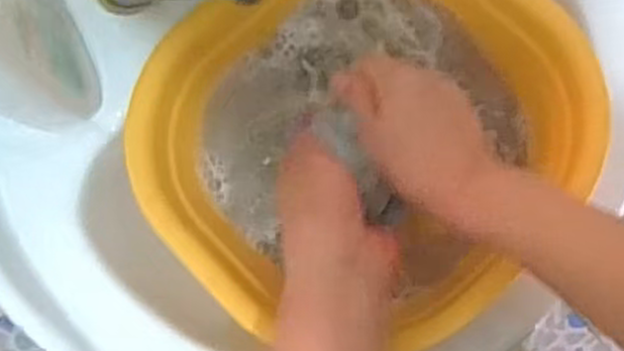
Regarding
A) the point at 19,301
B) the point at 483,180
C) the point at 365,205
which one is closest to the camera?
the point at 483,180

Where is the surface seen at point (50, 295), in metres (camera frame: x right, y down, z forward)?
(-0.164, 0.075, 0.510)

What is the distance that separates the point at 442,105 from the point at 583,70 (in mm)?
117

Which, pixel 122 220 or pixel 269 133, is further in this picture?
pixel 269 133

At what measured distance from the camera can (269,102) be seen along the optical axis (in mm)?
568

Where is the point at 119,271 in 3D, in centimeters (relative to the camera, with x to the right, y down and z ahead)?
(-12.2, 6.1, 51.5)

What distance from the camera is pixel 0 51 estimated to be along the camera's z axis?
0.401 meters

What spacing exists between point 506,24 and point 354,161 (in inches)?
6.48

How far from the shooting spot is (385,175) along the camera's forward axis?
1.394 ft

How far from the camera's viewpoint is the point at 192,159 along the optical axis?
53.9cm

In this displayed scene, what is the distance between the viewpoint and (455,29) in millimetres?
542

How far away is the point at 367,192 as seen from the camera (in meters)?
0.432

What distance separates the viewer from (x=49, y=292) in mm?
510

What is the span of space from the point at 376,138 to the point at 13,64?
191mm

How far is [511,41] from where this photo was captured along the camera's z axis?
51.9 cm

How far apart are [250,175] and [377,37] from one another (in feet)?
0.435

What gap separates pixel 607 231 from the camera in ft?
1.161

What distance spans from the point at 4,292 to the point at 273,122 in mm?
207

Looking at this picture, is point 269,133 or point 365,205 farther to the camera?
point 269,133

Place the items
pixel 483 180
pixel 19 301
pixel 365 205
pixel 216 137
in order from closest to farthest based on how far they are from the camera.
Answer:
pixel 483 180 < pixel 365 205 < pixel 19 301 < pixel 216 137

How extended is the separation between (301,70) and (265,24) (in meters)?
0.041

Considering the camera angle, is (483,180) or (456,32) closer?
(483,180)

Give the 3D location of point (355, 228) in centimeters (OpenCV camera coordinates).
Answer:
(2.3, 2.7, 40.6)
